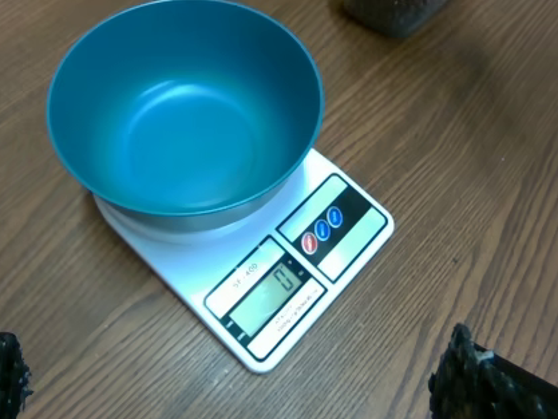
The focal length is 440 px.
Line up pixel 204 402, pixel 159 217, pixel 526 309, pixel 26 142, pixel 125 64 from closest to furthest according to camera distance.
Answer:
1. pixel 159 217
2. pixel 204 402
3. pixel 125 64
4. pixel 526 309
5. pixel 26 142

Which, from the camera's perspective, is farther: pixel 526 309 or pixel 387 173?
pixel 387 173

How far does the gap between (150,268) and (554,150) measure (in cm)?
35.3

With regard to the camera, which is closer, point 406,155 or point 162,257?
point 162,257

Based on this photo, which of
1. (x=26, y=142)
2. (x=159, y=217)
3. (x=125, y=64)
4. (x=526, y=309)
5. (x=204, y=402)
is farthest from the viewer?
(x=26, y=142)

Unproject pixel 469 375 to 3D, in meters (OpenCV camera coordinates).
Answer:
(0.038, 0.033, 0.091)

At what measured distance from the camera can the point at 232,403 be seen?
0.908 ft

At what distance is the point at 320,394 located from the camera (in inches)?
11.23

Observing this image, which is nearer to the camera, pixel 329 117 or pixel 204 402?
pixel 204 402

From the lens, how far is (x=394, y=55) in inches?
16.93

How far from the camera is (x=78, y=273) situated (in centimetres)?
30.5

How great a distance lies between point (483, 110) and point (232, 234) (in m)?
0.26

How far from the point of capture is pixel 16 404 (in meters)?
0.09

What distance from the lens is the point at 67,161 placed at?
0.767ft

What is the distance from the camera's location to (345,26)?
444 millimetres

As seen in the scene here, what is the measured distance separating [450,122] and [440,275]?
0.15 metres

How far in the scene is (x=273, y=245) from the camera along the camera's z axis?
30.6 cm

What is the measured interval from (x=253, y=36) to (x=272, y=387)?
23.9cm

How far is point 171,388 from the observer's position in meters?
0.28

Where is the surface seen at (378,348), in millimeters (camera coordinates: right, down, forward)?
(66, 94, 302)

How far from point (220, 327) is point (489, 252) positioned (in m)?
0.21

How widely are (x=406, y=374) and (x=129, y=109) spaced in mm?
271

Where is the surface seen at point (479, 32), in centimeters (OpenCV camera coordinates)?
(20.1, -17.8, 45.4)
